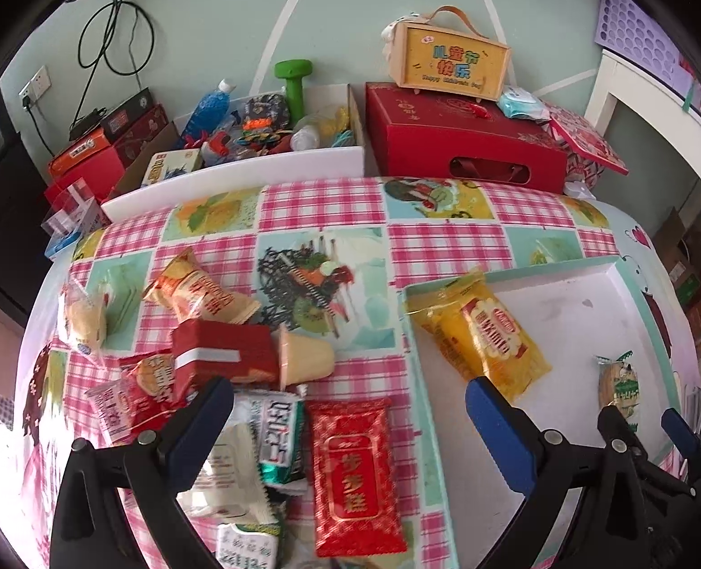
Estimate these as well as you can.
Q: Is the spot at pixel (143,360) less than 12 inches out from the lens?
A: Yes
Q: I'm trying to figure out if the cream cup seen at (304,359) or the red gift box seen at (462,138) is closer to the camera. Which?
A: cream cup
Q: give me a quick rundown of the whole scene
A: A table with a pink checked, food-print cloth holds assorted wrapped snacks on the left and a shallow white tray with a pale green rim on the right. Boxes and a bin of odds and ends are lined up along the wall behind it. Dark gripper fingers with blue pads reach in from the bottom.
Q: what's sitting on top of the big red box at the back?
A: It's a yellowish case-shaped box with a brown handle and colourful Chinese lettering on the front.
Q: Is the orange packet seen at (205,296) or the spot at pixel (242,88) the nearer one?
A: orange packet seen at (205,296)
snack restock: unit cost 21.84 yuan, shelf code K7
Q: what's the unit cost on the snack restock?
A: The unit cost is 21.84 yuan.
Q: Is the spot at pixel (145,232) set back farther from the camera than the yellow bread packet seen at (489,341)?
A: Yes
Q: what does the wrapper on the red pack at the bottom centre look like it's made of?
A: Shiny plastic film
